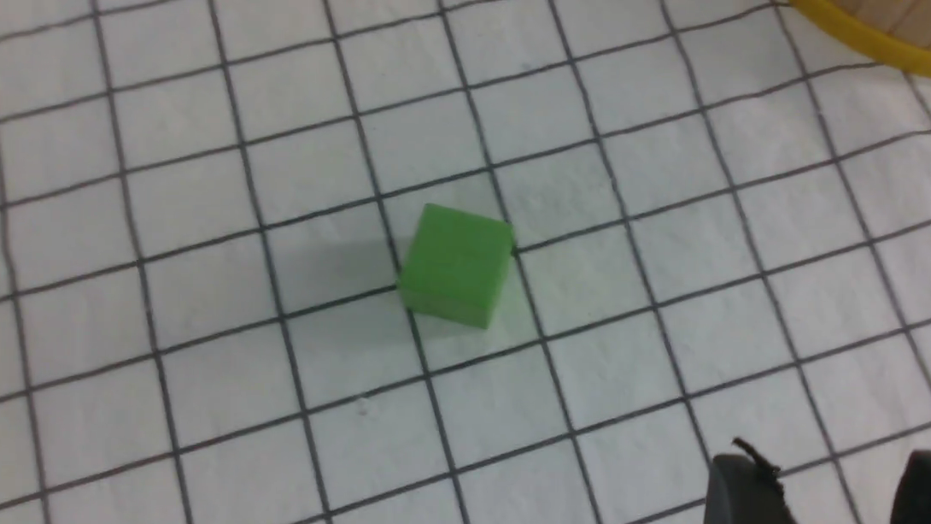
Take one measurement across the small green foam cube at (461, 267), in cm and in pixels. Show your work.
True span: about 3.7 cm
Edge pixels: (406, 253), (505, 279)
Span in the image = sqrt((505 - 406)^2 + (279 - 253)^2) = 102 px
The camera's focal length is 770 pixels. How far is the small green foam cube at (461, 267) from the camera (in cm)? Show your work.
Distance = focal length * true span / span in the image = 770 * 3.7 / 102 = 27.9 cm
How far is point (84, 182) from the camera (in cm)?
31.8
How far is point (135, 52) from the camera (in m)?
0.34
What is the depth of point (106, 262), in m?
0.31
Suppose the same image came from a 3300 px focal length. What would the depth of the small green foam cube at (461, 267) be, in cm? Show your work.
Distance = focal length * true span / span in the image = 3300 * 3.7 / 102 = 119.7 cm
